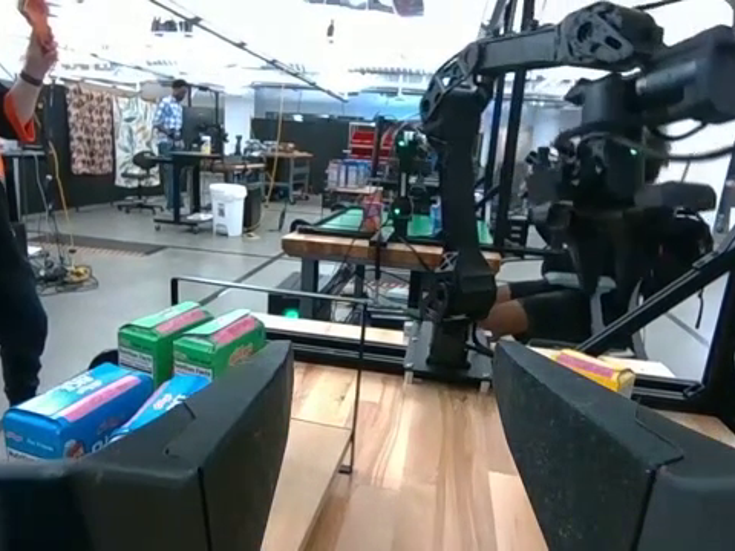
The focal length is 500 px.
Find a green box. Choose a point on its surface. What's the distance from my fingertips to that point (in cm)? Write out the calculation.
Where the fingertips would meet: at (401, 366), depth ~ 11.0 cm
Green box: at (227, 339), depth ~ 38.2 cm
Ahead = object depth - fingertip depth = 38.2 - 11.0 = 27.2 cm
Right of the fingertips ~ -10.9 cm
Down from the fingertips ~ 2.7 cm
Total distance = sqrt(ahead**2 + right**2 + down**2) = sqrt(27.2**2 + (-10.9)**2 + 2.7**2) = 29.4 cm
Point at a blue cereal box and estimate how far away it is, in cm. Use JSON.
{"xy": [57, 427], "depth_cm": 25.1}
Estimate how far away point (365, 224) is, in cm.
197.3
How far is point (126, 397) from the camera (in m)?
0.292
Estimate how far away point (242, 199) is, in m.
5.060
